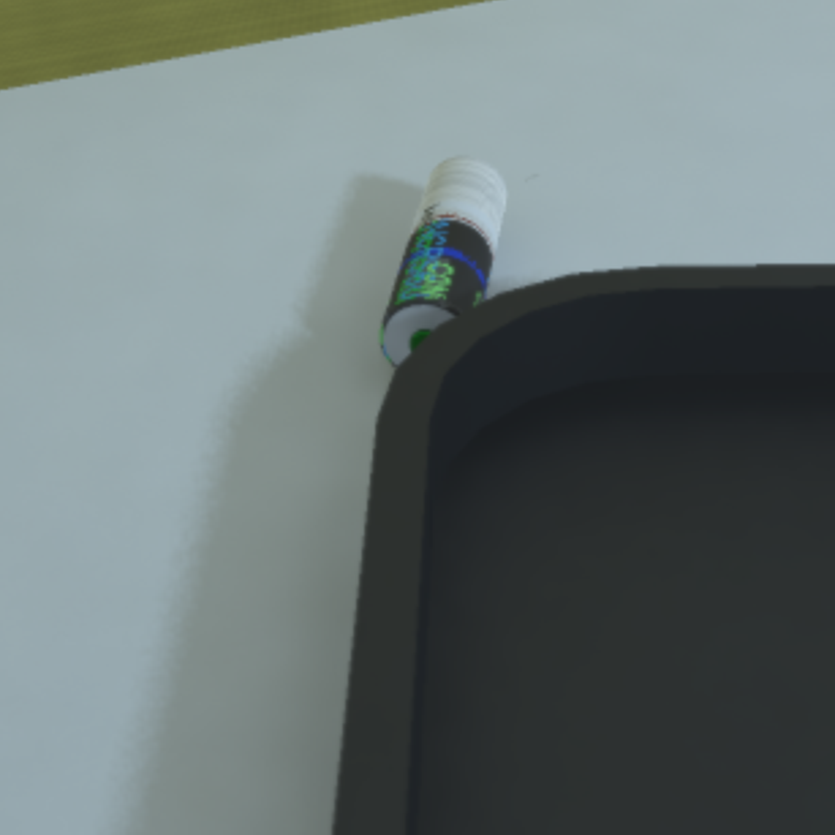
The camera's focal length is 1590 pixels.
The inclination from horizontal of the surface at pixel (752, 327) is 90 degrees.
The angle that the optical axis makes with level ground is 35 degrees.
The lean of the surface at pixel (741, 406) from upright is 90 degrees.
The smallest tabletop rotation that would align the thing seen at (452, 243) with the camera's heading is 10 degrees.
